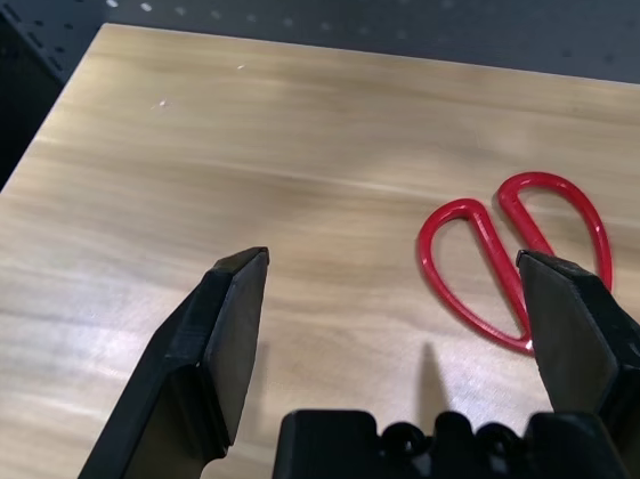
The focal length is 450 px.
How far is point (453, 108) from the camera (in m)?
0.270
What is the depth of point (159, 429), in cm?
7.0
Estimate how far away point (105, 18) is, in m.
0.308
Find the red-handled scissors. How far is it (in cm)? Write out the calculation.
Location: (470, 210)
Opposite edges: (437, 208), (512, 349)
Size in the image = sqrt((512 - 437)**2 + (349 - 208)**2) = 160 px
Real size ~ 7.7 cm
Depth = focal length * real size / size in the image = 450 * 7.7 / 160 = 21.7 cm
